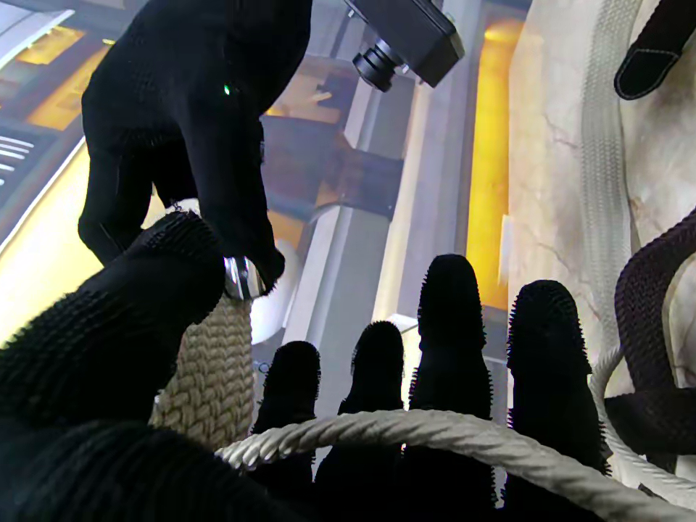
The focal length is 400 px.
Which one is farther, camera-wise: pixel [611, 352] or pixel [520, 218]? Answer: pixel [520, 218]
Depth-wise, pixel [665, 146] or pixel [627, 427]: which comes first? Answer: pixel [627, 427]
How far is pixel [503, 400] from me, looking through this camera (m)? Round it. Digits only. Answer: 0.47
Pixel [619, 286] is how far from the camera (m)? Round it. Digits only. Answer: 0.23
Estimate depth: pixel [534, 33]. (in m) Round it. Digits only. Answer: 0.64
